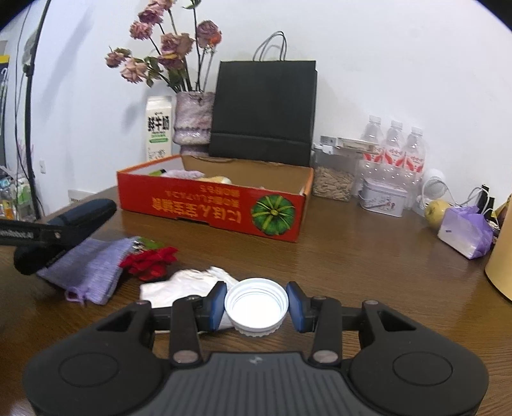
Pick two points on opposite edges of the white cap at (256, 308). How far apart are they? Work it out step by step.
Real size ≈ 3.3 cm
Edge pixels: (256, 277), (256, 337)
Size in the image = 337 - 277 = 60 px
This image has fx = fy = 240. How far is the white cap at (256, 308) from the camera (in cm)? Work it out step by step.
Depth = focal length * real size / size in the image = 240 * 3.3 / 60 = 13.2 cm
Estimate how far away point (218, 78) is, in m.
0.513
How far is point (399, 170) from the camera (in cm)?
52.1
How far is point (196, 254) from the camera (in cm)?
28.7
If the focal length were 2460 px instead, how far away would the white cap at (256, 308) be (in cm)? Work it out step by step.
Depth = focal length * real size / size in the image = 2460 * 3.3 / 60 = 135.3 cm
